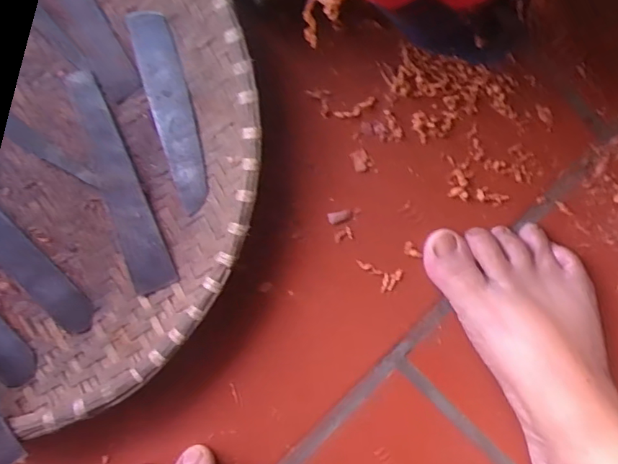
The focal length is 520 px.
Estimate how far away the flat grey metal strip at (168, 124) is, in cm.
29.1
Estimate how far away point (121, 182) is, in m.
0.292
